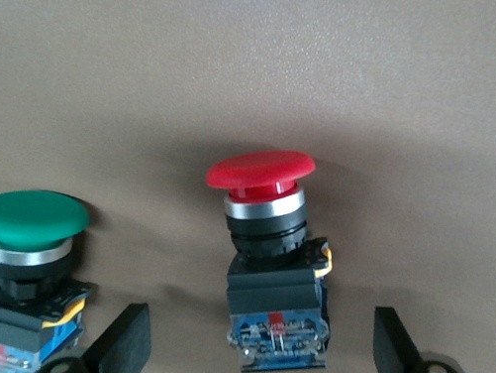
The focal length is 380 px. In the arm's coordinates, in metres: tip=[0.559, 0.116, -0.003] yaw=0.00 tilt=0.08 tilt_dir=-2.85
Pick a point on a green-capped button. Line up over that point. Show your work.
Green-capped button: at (27, 221)
Spot straight below the gripper: (265, 315)
Gap right in the picture: about -0.082 m
Gap up in the picture: about 0.048 m
Picture right, in the arm's axes = (cos(yaw), sin(yaw)) = (cos(0.00), sin(0.00)) = (1.000, 0.000)
Picture up, in the arm's axes = (-sin(yaw), cos(yaw)) = (0.000, 1.000)
Move = gap right * picture right + gap up * picture up = -0.082 * (1.000, 0.000) + 0.048 * (0.000, 1.000) = (-0.082, 0.048) m
Goal = tip + move = (0.559, 0.116) + (-0.082, 0.048) = (0.477, 0.164) m
Length of the move = sqrt((-0.082)^2 + 0.048^2) = 0.095 m
Lined up to begin with (within 0.02 m)? 0.095 >= 0.02, so no
